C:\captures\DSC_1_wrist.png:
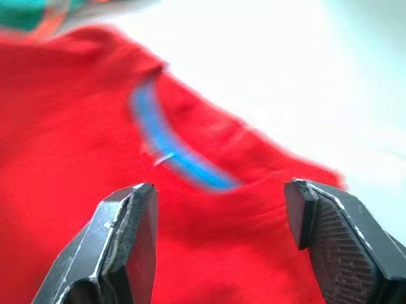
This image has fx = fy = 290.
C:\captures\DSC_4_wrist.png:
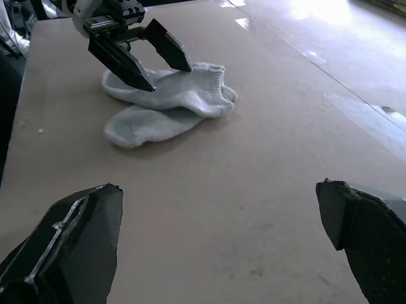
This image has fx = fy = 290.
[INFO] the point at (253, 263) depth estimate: 193 millimetres
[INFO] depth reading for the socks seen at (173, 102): 308 millimetres
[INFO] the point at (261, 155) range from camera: 274 millimetres
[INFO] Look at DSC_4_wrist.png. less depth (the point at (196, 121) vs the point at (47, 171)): The point at (47, 171)
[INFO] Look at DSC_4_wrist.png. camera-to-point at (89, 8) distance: 283 millimetres
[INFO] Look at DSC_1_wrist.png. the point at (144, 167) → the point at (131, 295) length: 94 millimetres
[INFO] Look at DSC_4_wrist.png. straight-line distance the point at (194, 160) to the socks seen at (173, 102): 77 millimetres
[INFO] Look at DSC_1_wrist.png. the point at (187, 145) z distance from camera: 164 millimetres
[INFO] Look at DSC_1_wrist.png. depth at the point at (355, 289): 63 millimetres
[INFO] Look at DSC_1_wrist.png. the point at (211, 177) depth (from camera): 144 millimetres
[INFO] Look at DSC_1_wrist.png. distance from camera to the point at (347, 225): 67 millimetres
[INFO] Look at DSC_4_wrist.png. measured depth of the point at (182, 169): 257 millimetres
